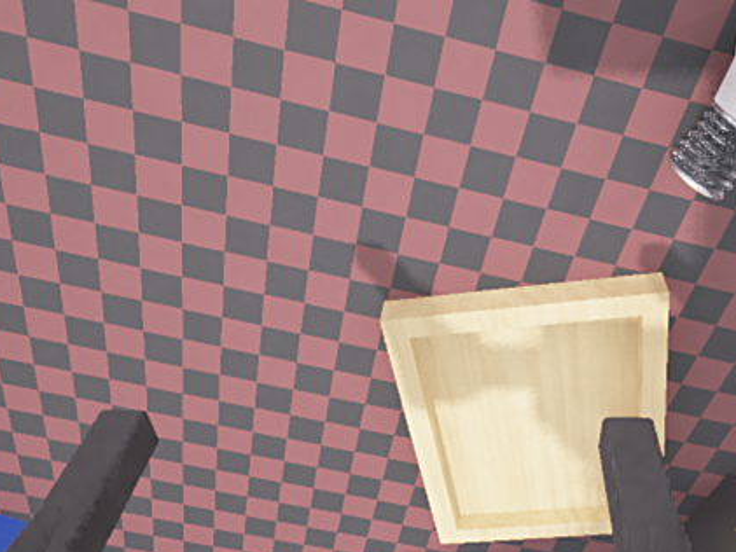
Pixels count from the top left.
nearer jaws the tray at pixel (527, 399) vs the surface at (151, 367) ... tray at pixel (527, 399)
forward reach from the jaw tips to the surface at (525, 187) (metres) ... 0.093
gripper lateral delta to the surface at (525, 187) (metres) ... right by 0.028
